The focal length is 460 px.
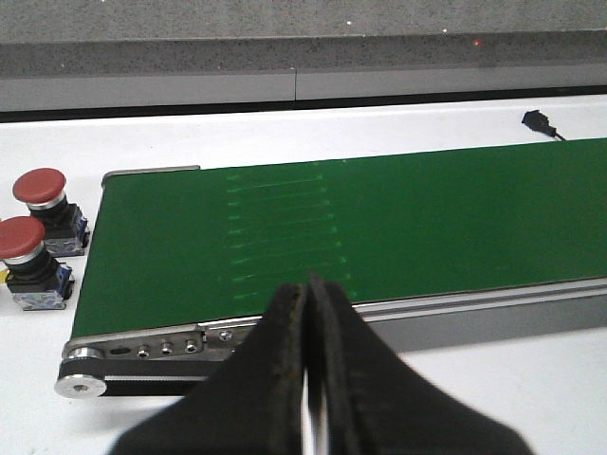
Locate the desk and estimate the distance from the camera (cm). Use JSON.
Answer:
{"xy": [531, 379], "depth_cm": 34.1}

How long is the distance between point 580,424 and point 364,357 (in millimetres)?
322

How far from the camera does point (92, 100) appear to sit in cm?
54.8

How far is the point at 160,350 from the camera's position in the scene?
288mm

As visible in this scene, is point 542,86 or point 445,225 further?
point 542,86

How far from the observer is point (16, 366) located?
1.095 feet

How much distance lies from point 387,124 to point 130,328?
390 millimetres

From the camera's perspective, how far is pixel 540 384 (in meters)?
0.339

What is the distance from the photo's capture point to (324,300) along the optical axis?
0.105 metres

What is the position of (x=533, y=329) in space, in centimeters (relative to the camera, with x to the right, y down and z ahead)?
(17.8, 9.5, 36.4)

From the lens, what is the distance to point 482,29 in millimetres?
546

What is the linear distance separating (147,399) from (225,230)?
0.126 meters

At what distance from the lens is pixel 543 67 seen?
0.599 meters

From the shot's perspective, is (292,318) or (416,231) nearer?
(292,318)

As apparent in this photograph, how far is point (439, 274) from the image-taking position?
322 millimetres

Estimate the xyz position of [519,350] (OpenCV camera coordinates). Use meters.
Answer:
(0.164, 0.110, 0.358)

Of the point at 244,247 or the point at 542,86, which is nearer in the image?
the point at 244,247

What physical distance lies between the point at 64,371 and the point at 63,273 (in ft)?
0.402
